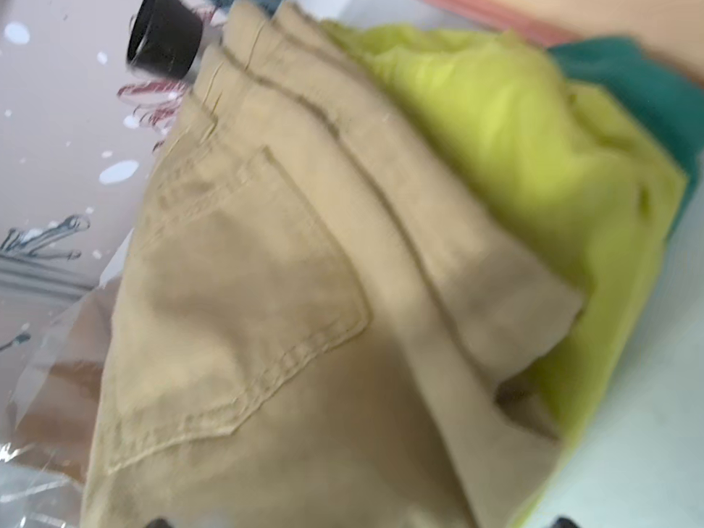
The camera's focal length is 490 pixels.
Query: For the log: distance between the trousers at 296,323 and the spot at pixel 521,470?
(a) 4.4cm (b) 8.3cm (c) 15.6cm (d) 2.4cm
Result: (b) 8.3cm
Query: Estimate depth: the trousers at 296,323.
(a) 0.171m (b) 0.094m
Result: (a) 0.171m
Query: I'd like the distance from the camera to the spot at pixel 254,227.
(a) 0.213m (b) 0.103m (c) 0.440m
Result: (a) 0.213m
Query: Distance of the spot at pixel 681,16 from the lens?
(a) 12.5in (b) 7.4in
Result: (b) 7.4in
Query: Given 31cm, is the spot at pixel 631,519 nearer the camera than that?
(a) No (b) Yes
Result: (b) Yes
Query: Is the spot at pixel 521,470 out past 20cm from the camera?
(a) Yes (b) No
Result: (b) No
